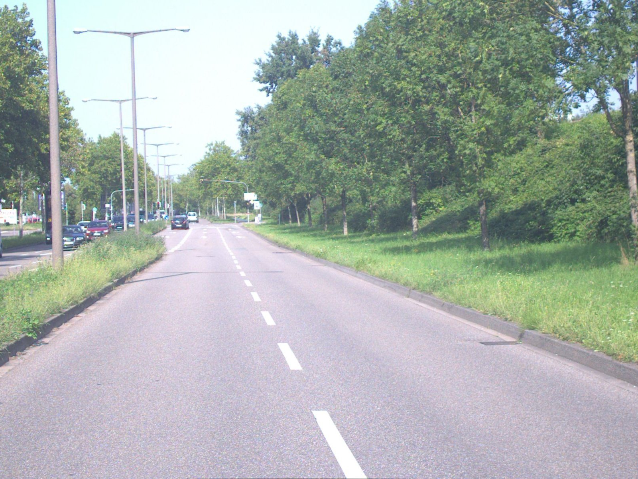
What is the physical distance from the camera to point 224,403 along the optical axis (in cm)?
1165

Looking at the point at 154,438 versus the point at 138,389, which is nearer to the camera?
the point at 154,438

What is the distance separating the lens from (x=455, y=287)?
81.7 feet

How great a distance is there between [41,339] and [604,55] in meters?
12.8

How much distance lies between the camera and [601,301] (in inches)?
728

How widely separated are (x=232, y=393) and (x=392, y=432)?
265 cm

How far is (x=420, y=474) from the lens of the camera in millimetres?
8377

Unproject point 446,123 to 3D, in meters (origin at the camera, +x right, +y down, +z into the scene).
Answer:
(4.12, -3.72, 44.36)

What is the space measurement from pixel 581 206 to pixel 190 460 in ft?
119

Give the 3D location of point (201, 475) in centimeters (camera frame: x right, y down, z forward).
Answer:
(-72, 143, 837)

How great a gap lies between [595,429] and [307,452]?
2388mm

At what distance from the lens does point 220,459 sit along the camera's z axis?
8875 millimetres

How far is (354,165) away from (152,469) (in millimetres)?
59984

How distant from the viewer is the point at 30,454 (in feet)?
29.9

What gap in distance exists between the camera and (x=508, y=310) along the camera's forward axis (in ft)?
63.8

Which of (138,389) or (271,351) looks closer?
(138,389)

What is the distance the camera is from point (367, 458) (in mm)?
9017

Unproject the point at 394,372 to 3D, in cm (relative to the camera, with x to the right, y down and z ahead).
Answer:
(77, 134, 1394)

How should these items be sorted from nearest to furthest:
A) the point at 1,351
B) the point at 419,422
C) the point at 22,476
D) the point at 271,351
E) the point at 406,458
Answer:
1. the point at 22,476
2. the point at 406,458
3. the point at 419,422
4. the point at 1,351
5. the point at 271,351

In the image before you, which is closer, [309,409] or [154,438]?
[154,438]

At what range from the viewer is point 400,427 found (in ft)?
34.0

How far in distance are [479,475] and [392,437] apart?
1584 mm

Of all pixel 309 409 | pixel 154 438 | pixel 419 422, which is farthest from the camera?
pixel 309 409
